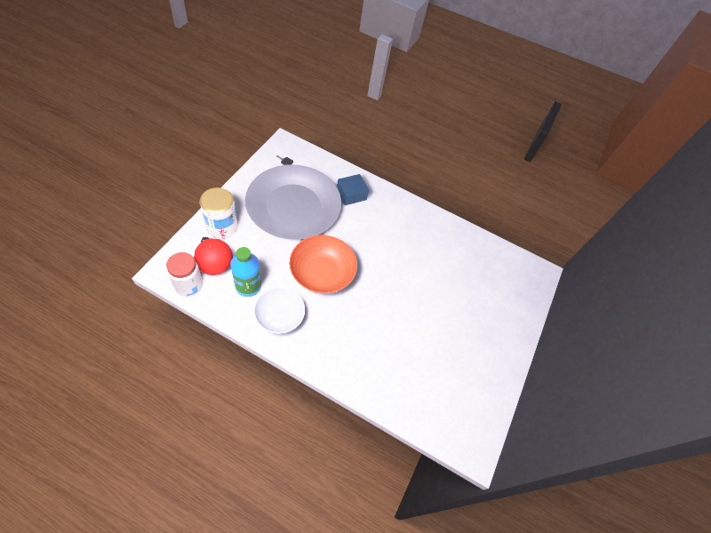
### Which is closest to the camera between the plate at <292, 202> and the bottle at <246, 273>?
The bottle

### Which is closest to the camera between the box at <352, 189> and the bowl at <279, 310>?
The bowl

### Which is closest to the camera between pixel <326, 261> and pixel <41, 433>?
Pixel <326, 261>

